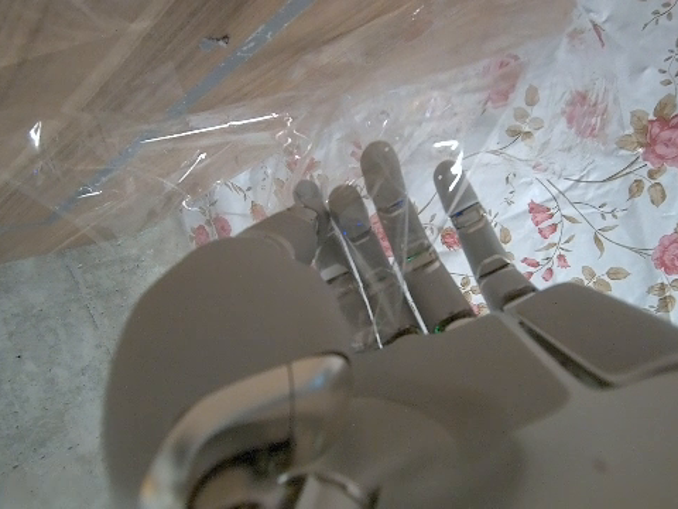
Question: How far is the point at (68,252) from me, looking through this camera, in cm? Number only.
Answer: 69.6

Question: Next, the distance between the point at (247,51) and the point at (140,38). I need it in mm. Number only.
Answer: 80

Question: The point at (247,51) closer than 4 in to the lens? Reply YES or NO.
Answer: NO

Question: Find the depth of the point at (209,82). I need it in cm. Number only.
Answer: 29.3

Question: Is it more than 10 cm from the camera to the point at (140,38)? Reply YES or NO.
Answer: YES

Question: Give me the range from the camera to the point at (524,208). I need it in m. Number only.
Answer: 0.452

